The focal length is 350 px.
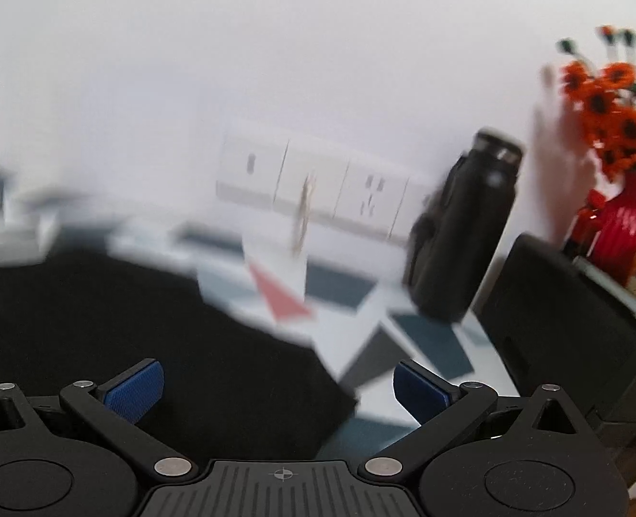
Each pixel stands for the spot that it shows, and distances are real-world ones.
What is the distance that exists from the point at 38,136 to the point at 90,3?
0.752 ft

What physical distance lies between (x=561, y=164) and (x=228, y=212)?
47.8 cm

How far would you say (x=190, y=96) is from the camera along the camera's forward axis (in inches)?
15.92

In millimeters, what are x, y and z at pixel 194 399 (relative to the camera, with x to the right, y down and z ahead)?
(-71, 82, 189)

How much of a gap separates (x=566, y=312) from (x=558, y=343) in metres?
0.031

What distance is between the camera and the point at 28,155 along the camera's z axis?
1.394 ft

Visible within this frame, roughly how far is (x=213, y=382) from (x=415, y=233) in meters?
0.327

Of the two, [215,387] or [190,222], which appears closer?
[215,387]

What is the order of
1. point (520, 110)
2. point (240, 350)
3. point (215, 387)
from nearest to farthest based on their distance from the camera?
point (215, 387) < point (240, 350) < point (520, 110)

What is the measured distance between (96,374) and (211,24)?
1.371 ft

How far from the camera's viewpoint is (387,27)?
14.62 inches

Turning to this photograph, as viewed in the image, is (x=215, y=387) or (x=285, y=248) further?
(x=285, y=248)

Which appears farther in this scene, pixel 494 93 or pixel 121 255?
pixel 494 93

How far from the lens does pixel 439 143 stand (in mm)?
418

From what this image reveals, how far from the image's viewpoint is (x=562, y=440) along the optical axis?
50 mm

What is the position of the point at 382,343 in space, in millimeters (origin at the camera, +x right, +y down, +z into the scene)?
(61, 78, 327)

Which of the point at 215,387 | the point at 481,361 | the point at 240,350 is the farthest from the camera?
the point at 481,361

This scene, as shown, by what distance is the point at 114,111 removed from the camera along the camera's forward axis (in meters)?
0.409

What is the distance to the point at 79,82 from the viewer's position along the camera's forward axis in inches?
15.39

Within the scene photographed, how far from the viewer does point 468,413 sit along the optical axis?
67mm

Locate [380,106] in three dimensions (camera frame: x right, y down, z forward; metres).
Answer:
(0.080, -0.186, 0.407)

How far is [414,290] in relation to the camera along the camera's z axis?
42.8 centimetres

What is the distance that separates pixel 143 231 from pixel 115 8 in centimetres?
33.7
